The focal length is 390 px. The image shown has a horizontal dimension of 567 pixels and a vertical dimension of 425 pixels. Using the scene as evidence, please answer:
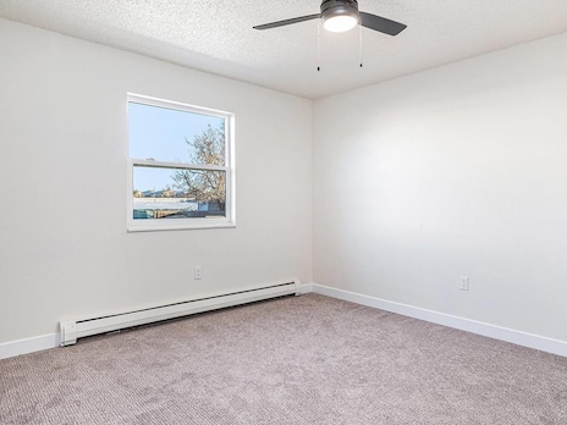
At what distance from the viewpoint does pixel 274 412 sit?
223cm

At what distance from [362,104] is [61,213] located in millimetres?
3165

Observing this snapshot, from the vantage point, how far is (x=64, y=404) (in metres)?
2.36

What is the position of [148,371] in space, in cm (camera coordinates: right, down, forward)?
(-91, 108, 278)

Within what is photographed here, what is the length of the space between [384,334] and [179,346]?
67.9 inches

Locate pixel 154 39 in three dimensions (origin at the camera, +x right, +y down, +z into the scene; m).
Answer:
(-1.04, -1.41, 3.24)

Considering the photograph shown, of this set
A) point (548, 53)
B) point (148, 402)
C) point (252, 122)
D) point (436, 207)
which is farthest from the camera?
point (252, 122)

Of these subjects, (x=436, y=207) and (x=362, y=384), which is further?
(x=436, y=207)

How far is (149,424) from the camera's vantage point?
2.15 metres

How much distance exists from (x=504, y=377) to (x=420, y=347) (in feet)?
2.20

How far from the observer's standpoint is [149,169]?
384cm

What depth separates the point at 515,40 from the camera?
303 centimetres

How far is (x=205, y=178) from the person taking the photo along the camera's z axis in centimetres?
426

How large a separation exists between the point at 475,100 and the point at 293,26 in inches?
69.9

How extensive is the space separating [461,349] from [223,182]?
283 cm

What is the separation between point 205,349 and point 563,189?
9.93 ft

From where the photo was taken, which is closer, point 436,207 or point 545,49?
point 545,49

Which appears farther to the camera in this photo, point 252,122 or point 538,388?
point 252,122

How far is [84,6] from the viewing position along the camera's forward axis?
2.74m

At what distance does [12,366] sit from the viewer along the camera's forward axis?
290 cm

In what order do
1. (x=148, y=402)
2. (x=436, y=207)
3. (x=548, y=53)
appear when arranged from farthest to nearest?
(x=436, y=207)
(x=548, y=53)
(x=148, y=402)

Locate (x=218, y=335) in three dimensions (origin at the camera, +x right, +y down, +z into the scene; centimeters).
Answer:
(-55, 105, 348)

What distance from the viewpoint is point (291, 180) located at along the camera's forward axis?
4859 millimetres
